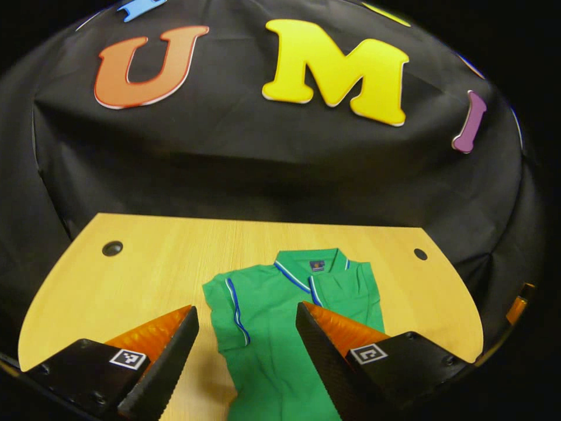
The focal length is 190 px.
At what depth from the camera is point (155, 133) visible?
0.27 metres

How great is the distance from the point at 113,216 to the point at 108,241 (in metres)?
0.11

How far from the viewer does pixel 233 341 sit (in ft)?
0.65

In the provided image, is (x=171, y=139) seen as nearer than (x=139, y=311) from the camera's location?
No

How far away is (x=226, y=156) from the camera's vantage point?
0.34m

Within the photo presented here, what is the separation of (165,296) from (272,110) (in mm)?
420

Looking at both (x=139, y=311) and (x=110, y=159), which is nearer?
(x=139, y=311)

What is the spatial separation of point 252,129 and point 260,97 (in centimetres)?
7.4

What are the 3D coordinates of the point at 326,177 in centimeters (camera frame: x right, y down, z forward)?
(10.9, -8.6, 42.4)

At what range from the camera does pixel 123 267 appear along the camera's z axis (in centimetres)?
25.1

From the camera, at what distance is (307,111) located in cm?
31.3

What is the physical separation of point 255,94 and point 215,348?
470 mm

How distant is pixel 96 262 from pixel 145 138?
0.32 metres

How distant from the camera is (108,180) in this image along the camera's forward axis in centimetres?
30.3

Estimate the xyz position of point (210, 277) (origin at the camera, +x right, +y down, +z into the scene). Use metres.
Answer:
(-0.120, 0.136, 0.295)

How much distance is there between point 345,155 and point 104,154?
21.46 inches

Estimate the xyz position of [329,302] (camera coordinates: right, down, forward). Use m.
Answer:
(0.092, 0.176, 0.280)

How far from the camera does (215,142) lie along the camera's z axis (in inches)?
12.58

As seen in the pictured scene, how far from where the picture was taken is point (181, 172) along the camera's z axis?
0.34 m

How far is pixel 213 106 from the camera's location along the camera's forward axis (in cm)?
27.1

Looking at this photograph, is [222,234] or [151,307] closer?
[151,307]
